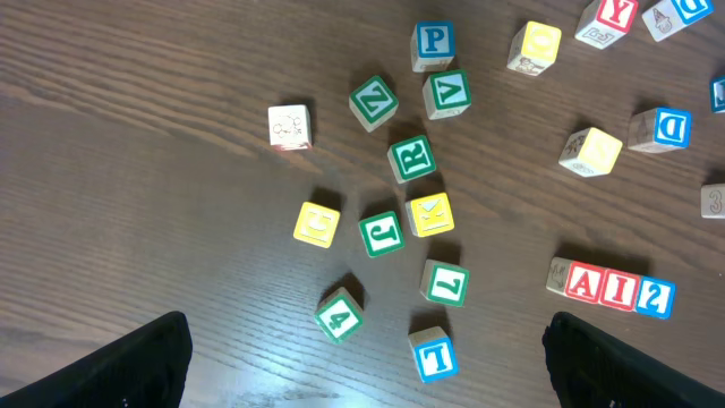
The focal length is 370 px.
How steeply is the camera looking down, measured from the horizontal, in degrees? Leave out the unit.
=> 88
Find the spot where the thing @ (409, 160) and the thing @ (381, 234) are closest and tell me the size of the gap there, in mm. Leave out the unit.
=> 24
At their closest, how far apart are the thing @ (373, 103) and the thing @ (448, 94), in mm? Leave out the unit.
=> 27
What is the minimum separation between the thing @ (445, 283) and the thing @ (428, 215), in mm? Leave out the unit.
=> 21
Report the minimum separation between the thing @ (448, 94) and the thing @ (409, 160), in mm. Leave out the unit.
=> 22
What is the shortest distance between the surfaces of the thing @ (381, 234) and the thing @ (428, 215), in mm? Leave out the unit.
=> 9
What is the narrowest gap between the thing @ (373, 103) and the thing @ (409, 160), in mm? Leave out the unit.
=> 22
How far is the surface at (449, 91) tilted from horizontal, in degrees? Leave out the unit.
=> 0
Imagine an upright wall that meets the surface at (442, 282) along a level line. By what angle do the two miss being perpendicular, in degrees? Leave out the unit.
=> 1
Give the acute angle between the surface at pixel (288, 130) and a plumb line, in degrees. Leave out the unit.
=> 89
